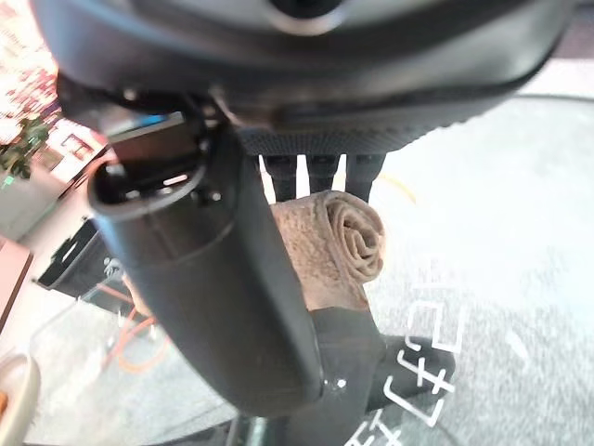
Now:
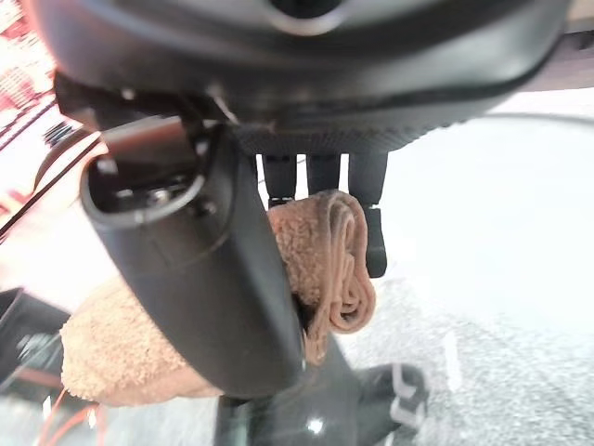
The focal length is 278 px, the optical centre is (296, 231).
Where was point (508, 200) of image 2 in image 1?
[564, 195]
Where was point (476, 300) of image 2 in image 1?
[502, 285]
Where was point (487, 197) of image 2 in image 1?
[543, 189]
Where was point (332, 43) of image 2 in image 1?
on the gripper
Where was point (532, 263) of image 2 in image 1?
[568, 260]
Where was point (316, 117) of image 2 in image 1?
on the gripper
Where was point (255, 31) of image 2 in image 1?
on the gripper
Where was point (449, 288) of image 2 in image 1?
[480, 271]
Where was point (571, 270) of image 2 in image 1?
out of view
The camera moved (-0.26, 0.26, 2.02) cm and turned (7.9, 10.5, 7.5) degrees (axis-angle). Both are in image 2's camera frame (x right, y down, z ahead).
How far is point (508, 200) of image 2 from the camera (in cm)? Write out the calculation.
In image 1: (564, 195)
Lens distortion: small
With the camera's turn undone = (564, 195) rotated by (-7.9, -10.5, -7.5) degrees = (474, 209)
Shift in x = 474 - 508 = -34 px
Pixels from centre = 474 - 296 = 178 px
Depth = (focal length * move right - pixels from centre * move ahead) / shift = (278 * (-0.26) - 178 * 2.02) / (-34) = (-72.28 - 359.56) / (-34) = -431.84 / (-34) = 12.7 cm
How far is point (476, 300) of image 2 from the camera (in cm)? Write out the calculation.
In image 1: (502, 285)
Lens distortion: small
With the camera's turn undone = (502, 285) rotated by (-7.9, -10.5, -7.5) degrees = (443, 295)
Shift in x = 443 - 476 = -33 px
Pixels from centre = 443 - 296 = 147 px
Depth = (focal length * move right - pixels from centre * move ahead) / shift = (278 * (-0.26) - 147 * 2.02) / (-33) = (-72.28 - 296.94) / (-33) = -369.22 / (-33) = 11.2 cm
